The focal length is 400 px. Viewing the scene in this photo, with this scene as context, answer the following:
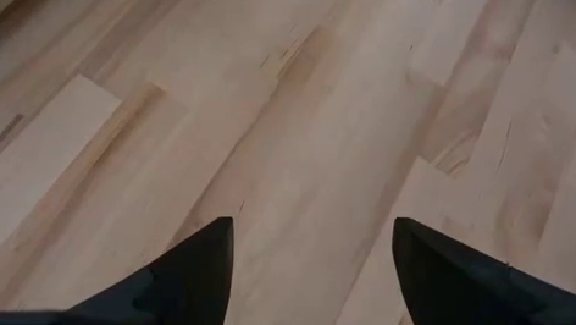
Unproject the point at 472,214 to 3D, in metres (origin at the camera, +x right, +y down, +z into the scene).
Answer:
(0.166, 0.047, 0.355)

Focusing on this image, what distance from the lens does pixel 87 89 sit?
1.005 feet

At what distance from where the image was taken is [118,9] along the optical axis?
331 mm

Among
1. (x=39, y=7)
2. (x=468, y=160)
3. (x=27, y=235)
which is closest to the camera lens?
(x=27, y=235)

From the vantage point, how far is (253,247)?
0.302 metres

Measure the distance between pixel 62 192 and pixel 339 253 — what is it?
0.701 ft

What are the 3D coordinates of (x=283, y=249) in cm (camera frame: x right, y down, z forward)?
(-0.3, 6.8, 30.7)

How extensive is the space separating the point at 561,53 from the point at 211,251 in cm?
49.7

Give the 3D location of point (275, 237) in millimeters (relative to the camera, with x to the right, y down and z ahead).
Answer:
(-10, 59, 308)

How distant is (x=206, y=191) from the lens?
12.05 inches

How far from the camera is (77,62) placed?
31.0 centimetres

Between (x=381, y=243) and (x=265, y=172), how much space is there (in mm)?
112

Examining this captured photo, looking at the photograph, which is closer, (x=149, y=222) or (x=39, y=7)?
(x=149, y=222)

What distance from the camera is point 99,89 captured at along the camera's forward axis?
30.9 centimetres

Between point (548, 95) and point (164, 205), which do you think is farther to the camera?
point (548, 95)

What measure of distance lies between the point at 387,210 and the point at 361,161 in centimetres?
4.7

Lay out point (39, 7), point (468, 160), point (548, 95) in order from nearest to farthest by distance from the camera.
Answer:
1. point (39, 7)
2. point (468, 160)
3. point (548, 95)

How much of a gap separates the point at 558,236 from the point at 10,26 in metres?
0.507

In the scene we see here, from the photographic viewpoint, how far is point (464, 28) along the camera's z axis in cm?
41.5

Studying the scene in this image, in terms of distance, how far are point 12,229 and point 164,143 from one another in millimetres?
119

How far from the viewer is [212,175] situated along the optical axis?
311 mm

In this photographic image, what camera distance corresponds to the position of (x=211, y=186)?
30.8cm
